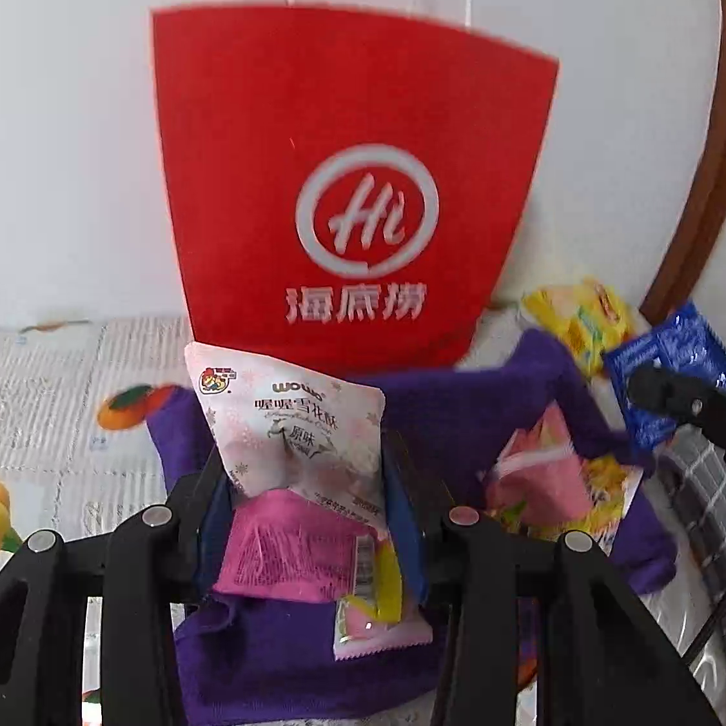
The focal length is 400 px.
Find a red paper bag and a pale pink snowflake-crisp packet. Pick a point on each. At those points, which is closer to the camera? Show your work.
Red paper bag: at (349, 161), depth ~ 19.2 cm
Pale pink snowflake-crisp packet: at (288, 426), depth ~ 10.5 cm
Comparison: 10.5 < 19.2
Answer: pale pink snowflake-crisp packet
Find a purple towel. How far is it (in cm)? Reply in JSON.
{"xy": [252, 659], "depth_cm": 16.5}
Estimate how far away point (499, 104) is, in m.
0.175
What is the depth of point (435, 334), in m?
0.296
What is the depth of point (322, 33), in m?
0.144
